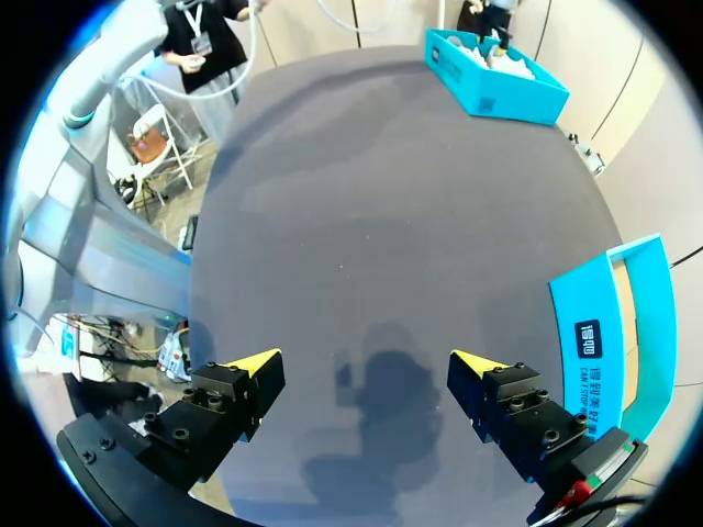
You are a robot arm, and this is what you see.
> I'm checking: the table seen at (364, 219) further than 0.6m from the camera? (yes/no)
no
> What depth does the camera see the point at (501, 226) at?
The depth of the point at (501, 226) is 0.333m.
> Need to know the nearer one: the point at (442, 85) or the point at (408, 156).
When the point at (442, 85) and the point at (408, 156) are compared by distance to the camera, the closer is the point at (408, 156).
> What depth would a depth sensor at the camera report for the point at (479, 104)?
Measured from the camera, the point at (479, 104) is 0.382m away.
> How far off is the point at (361, 257) from whoever took this picture?
The point at (361, 257) has a depth from the camera of 0.340m.
> Seen from the camera, which is farther off, the point at (404, 92) or the point at (183, 208)?
From the camera's viewpoint, the farther of the point at (404, 92) and the point at (183, 208) is the point at (183, 208).
> If you stretched a string from the table seen at (364, 219) straight to the point at (479, 104), how long would it be?
The direct distance between the table seen at (364, 219) and the point at (479, 104) works out to 0.398m.
> How far is it from the point at (183, 208) over to the point at (442, 85)?
Straight-line distance, the point at (183, 208) to the point at (442, 85): 2.012m.
